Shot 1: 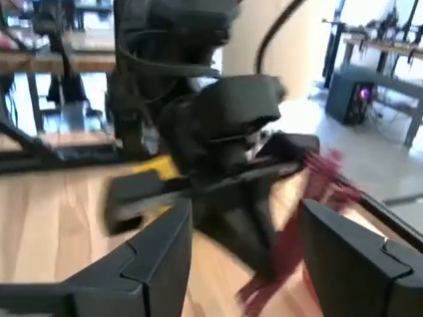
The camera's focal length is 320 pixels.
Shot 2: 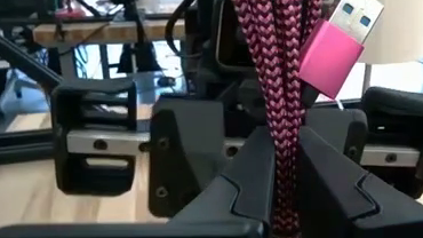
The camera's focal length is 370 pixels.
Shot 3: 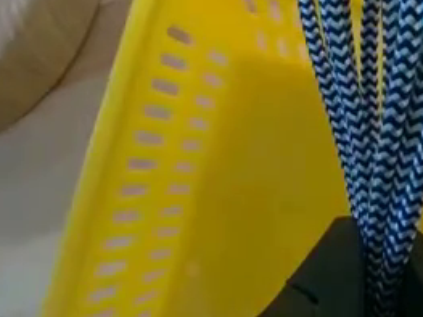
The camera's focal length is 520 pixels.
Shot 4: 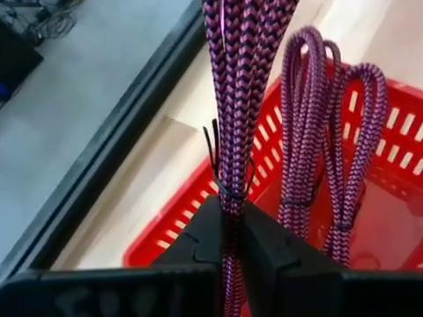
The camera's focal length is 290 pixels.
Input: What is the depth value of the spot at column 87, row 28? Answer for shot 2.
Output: About 1.57 m
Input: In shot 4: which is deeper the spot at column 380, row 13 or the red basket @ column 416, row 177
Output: The spot at column 380, row 13
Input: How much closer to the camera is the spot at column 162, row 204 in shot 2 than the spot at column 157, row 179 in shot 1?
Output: 0.04 m
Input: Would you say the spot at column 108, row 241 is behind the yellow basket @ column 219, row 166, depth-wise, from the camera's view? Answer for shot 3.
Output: No
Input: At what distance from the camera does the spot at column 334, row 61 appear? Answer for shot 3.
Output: About 0.08 m
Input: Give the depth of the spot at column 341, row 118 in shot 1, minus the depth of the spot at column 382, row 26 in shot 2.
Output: 3.18 m
